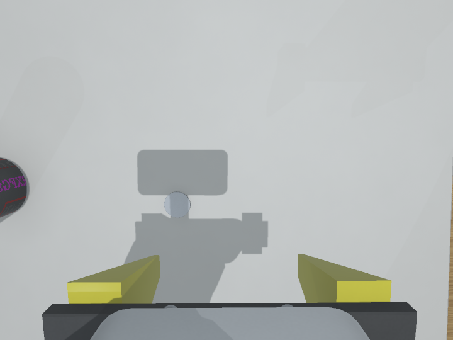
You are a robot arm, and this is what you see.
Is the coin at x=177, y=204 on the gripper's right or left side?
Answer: From what I can see, left.
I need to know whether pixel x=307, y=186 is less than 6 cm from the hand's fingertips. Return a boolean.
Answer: False
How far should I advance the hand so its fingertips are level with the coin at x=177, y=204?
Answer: 12.5 cm in the pointing direction.
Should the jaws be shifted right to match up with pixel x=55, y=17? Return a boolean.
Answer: False
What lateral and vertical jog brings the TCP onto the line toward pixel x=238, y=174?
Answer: Shift 0.9 cm right and 2.6 cm up.
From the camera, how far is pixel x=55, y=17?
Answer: Roughly 24.9 cm from the viewpoint.
